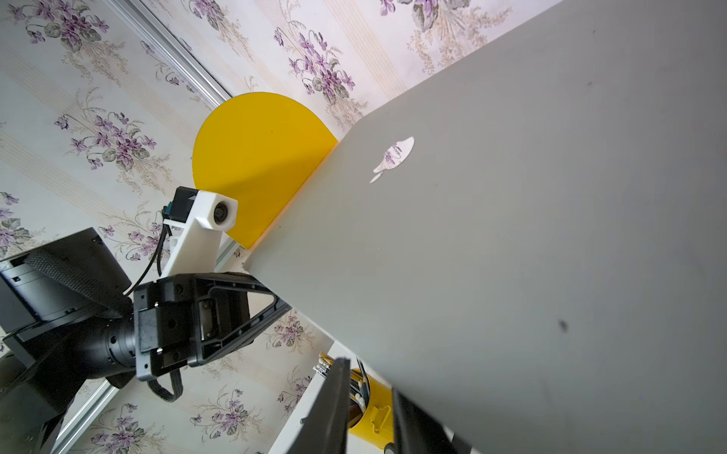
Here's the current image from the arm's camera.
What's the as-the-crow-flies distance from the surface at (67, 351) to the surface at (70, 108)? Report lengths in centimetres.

52.6

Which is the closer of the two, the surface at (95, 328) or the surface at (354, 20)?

surface at (95, 328)

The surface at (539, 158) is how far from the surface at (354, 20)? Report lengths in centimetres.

29.9

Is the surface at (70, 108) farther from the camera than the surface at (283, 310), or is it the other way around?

surface at (70, 108)

